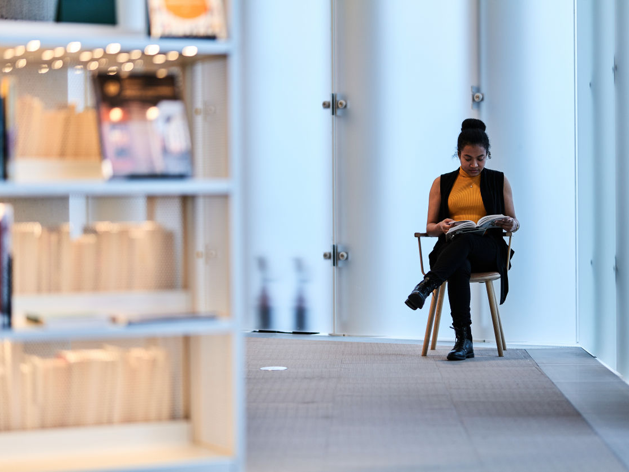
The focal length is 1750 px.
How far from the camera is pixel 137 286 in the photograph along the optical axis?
4.76 metres

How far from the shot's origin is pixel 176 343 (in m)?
5.05

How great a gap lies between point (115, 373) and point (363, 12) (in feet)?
19.5

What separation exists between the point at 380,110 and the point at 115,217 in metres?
5.88

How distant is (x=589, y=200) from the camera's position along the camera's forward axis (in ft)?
30.8

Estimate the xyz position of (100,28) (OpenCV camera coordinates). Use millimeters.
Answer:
(-558, -542, 4562)

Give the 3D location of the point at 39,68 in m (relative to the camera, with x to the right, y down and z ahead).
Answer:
(-0.76, -0.47, 4.86)

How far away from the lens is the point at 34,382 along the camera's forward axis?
4876mm

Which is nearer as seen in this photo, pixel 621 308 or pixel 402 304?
pixel 621 308

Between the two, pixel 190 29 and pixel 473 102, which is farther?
pixel 473 102

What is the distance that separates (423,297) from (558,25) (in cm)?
232

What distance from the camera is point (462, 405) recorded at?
6.67 meters

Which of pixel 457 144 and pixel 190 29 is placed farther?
pixel 457 144

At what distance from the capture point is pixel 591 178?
30.5 feet

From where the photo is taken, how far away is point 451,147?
33.9ft

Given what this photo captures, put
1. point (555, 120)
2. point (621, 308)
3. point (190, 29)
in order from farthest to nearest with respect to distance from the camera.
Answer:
1. point (555, 120)
2. point (621, 308)
3. point (190, 29)

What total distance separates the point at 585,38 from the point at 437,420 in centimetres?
384

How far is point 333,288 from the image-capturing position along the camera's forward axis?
10898 mm

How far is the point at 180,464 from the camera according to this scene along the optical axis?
180 inches

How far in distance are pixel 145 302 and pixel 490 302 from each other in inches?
168

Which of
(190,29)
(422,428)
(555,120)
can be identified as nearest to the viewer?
(190,29)

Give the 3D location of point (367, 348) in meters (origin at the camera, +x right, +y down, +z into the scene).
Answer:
(0.29, 0.62, 9.69)

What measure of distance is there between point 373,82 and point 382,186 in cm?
63
